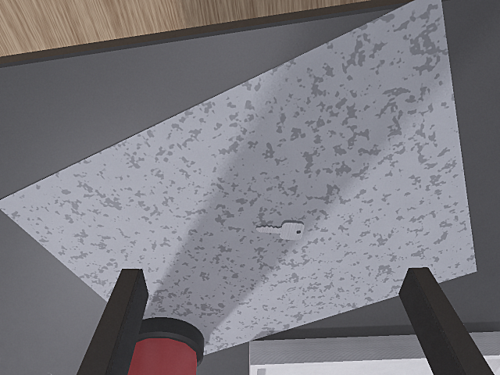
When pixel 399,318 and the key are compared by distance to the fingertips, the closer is the key.
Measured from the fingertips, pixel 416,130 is 0.195 m away.
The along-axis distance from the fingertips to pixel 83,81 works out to 0.150 m.
